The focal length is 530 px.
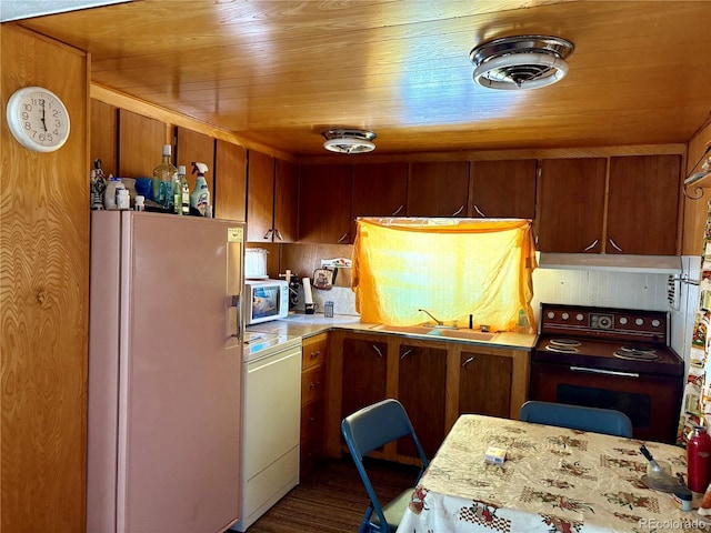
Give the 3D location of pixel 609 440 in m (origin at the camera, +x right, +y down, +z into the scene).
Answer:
(0.97, 0.66, 2.02)

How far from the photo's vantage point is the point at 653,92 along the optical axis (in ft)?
7.26

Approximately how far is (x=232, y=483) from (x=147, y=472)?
60 cm

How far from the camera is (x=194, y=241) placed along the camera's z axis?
228 cm

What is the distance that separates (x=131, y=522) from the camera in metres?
2.05

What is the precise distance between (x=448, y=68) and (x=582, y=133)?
4.54 feet

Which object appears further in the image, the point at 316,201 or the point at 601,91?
the point at 316,201

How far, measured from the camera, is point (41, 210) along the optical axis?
1.82 m

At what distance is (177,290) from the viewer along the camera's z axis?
2.20 meters

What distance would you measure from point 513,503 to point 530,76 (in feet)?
4.46

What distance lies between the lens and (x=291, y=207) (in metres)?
3.95

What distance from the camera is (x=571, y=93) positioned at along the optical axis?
88.9 inches

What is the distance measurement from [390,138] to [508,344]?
1450 millimetres

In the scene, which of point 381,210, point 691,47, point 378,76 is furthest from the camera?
point 381,210

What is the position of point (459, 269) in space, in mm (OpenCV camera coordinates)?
(737, 20, 3758)

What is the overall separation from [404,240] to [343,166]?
70 cm

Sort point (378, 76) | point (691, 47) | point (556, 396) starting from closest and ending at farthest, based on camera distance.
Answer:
point (691, 47) < point (378, 76) < point (556, 396)

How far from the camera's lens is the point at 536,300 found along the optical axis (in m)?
3.68

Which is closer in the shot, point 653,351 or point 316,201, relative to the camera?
point 653,351

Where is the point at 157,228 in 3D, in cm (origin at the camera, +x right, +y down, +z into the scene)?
(-78, -15, 210)

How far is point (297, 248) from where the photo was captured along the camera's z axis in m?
4.28

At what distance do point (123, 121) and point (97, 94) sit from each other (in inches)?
6.6

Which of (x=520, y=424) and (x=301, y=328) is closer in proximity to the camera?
(x=520, y=424)
